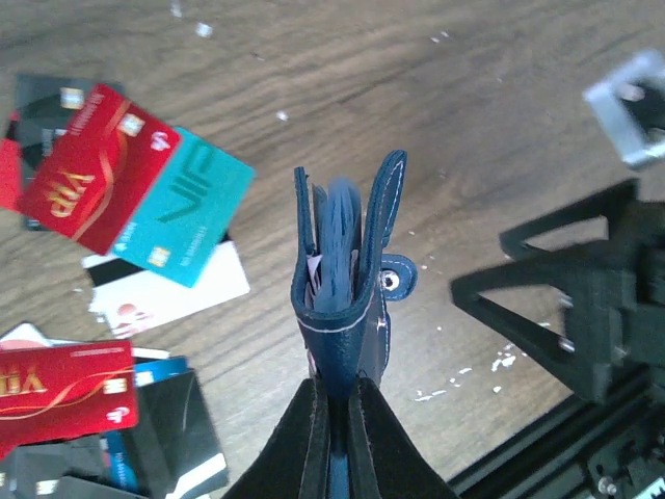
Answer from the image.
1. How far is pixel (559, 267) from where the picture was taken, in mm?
Roughly 158 mm from the viewpoint.
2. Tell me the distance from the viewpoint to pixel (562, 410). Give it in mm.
I'd estimate 351 mm.
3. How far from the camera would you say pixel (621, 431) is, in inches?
Approximately 14.1 in.
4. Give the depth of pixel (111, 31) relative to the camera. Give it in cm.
Looks like 22.8 cm.
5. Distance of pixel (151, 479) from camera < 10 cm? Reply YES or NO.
NO
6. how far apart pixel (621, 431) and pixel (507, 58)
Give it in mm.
It comes to 333 mm.
